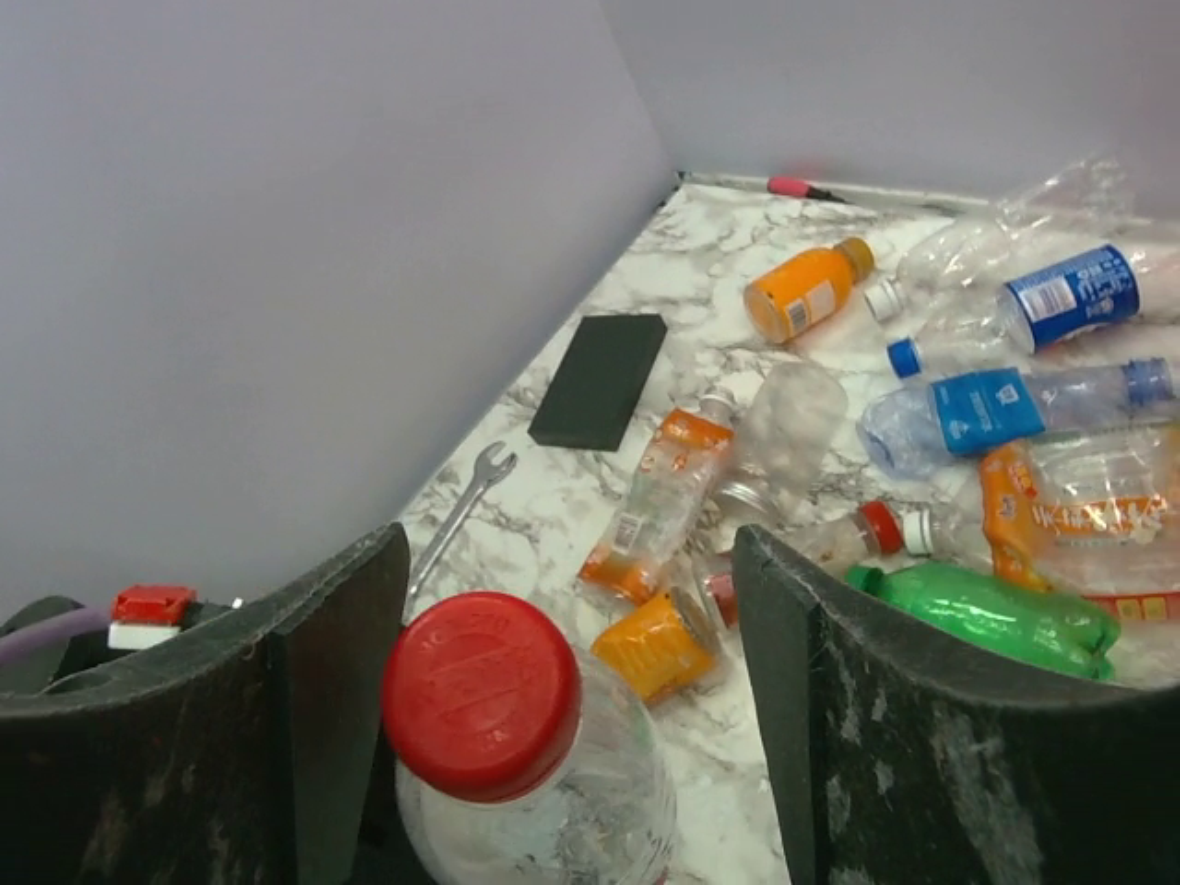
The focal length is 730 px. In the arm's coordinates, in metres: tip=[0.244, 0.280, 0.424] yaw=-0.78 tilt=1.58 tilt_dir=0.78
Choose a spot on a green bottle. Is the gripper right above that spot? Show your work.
Green bottle: pixel (1055, 631)
Where the gripper would land: (877, 882)
Gap right in the image ≈ 0.133 m
Gap up in the image ≈ 0.101 m
Image right, in the arm's axes = (cos(yaw), sin(yaw)) = (cos(-0.78), sin(-0.78)) = (0.711, -0.703)
Image up, in the arm's axes = (-sin(yaw), cos(yaw)) = (0.703, 0.711)
Move = gap right × image right + gap up × image up = 0.133 × (0.711, -0.703) + 0.101 × (0.703, 0.711) = (0.166, -0.022) m
New position = tip + move = (0.244, 0.280) + (0.166, -0.022) = (0.410, 0.258) m
Length of the move = √(0.166² + (-0.022)²) = 0.167 m
Lined up (within 0.02 m)? 0.167 ≥ 0.02, so no
